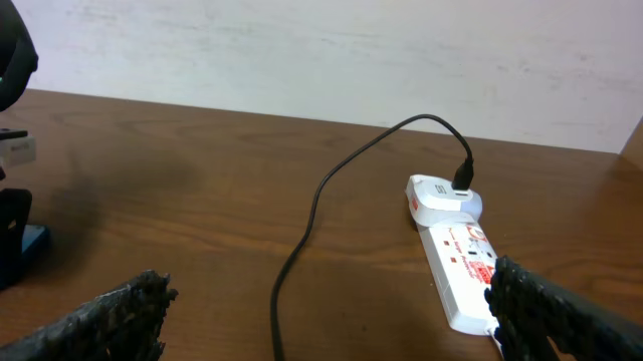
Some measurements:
From the hand's current position, the black plug near column 463, row 176 is to the right.
Ignoring sideways offset, the black plug near column 463, row 176 is ahead of the fingertips along the gripper's axis by 26.9 cm.
